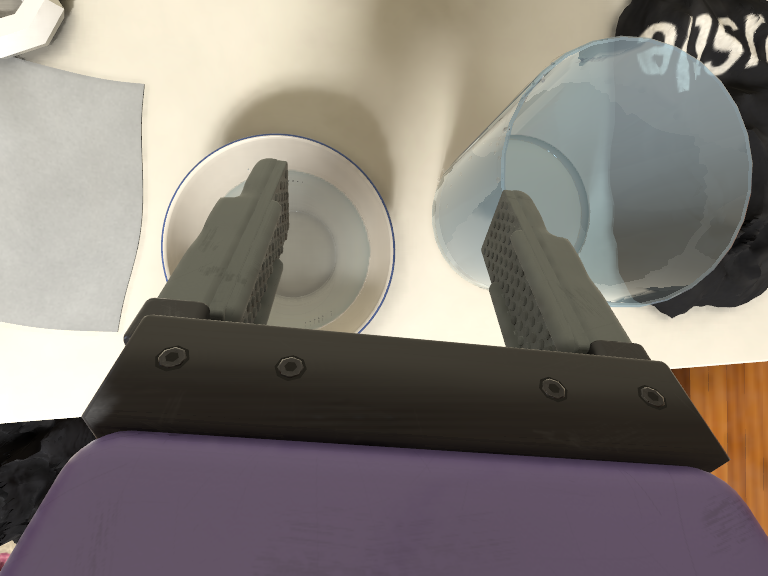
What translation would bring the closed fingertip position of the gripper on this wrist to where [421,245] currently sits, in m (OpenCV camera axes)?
(0.029, -0.006, 0.184)

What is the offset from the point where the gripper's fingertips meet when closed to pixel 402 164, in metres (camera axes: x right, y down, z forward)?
(0.012, -0.073, 0.180)

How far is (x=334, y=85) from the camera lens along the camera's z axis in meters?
0.322

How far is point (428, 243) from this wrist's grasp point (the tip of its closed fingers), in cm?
18.8

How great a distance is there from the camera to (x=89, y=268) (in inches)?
12.17

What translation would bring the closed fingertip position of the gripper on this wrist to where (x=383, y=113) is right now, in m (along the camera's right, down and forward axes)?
(-0.004, -0.114, 0.176)

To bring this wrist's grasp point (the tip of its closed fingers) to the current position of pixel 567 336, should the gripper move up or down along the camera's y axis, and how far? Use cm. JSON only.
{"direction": "down", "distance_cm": 4.1}

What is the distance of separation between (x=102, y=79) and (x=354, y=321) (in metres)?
0.269

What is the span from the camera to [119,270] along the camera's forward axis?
0.311 meters

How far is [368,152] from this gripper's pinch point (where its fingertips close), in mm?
195

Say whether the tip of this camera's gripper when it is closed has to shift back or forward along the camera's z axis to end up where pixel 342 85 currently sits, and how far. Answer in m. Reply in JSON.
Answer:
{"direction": "forward", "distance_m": 0.172}

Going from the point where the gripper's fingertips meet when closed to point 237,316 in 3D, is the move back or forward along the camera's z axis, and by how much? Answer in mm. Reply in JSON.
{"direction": "back", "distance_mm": 66}

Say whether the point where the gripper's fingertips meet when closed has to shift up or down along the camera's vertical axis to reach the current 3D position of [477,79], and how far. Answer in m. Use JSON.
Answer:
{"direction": "up", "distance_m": 0.145}

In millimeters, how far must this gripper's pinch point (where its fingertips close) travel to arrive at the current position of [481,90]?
242

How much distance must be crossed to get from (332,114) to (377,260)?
0.433 ft

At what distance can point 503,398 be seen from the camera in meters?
0.063

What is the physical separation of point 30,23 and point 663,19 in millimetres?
475

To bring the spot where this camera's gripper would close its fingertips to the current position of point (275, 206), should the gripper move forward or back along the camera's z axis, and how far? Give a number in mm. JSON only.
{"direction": "back", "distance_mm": 35}

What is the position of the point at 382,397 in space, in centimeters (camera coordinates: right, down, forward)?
(0.0, 1.7, 6.0)

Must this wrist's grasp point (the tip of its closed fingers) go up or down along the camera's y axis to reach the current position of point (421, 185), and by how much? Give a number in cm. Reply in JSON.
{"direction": "up", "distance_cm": 5.6}
